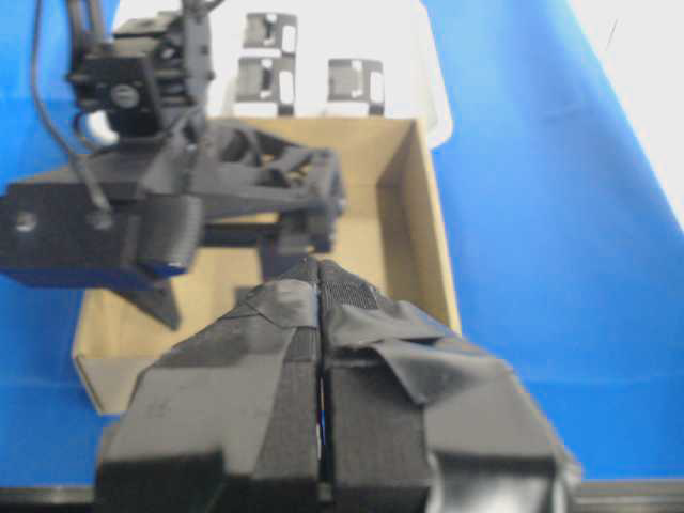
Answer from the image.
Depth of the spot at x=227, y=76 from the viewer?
About 60 cm.
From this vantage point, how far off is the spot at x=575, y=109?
About 62 cm.
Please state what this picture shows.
The picture shows the dark fingers of a gripper in the foreground, with another dark robotic device over an open tan box and a white tray behind it on a blue surface.
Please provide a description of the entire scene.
An open tan box rests on a blue surface, and a white tray holding three small black, white and silver objects is behind it. A dark mechanical device, apparently another robot arm, reaches over the box from the left. The black fingers of the camera's own gripper occupy the lower foreground.
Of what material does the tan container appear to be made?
It appears to be made of cardboard.
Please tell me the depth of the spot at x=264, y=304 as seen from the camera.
About 9 cm.
